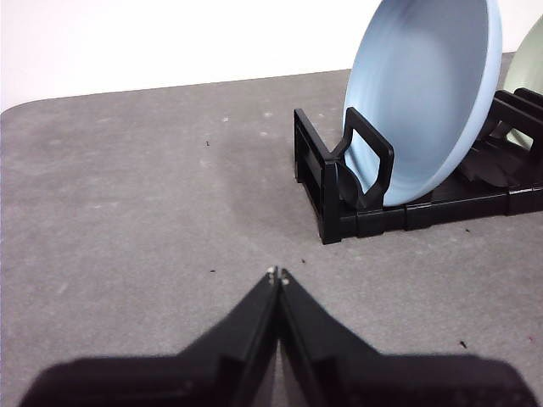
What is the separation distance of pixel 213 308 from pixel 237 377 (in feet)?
0.691

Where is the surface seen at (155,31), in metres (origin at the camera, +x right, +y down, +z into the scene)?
(-0.209, -0.296, 0.664)

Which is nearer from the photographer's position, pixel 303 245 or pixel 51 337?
pixel 51 337

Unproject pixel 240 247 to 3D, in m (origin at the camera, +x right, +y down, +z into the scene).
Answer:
(-0.031, 0.036, 0.323)

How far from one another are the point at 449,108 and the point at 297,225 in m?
0.153

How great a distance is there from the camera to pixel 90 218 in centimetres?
36.7

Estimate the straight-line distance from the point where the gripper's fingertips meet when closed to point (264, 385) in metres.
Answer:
0.039

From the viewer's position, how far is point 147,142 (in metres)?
0.505

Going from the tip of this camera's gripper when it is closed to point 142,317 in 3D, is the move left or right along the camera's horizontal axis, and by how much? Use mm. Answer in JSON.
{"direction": "left", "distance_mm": 93}

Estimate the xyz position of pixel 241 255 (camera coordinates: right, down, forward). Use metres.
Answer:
(-0.030, 0.042, 0.314)

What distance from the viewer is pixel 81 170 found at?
44.9 cm

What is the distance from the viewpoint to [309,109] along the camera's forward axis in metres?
0.575

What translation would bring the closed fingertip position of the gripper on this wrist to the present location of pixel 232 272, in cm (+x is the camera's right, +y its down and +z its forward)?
(-3.5, 2.6, 16.6)

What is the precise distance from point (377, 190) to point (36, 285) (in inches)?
10.91

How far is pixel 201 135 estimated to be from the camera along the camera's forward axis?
51.5 centimetres

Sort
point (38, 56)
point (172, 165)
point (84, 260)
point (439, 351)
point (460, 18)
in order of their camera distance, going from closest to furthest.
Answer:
point (439, 351) → point (460, 18) → point (84, 260) → point (172, 165) → point (38, 56)

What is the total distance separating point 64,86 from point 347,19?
52.0cm

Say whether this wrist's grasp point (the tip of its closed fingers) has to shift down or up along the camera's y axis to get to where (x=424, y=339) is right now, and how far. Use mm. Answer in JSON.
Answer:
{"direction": "down", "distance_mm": 58}

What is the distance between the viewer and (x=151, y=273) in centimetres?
30.1

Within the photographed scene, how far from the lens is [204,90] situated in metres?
0.677

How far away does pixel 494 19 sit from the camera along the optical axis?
0.763ft

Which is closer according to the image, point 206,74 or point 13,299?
point 13,299

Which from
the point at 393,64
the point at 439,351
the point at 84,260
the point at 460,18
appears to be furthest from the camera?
the point at 393,64

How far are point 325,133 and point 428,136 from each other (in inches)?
8.06

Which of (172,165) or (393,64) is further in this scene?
(172,165)

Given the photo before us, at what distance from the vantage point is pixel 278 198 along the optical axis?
1.251ft

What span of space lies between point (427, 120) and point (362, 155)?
8.2 cm
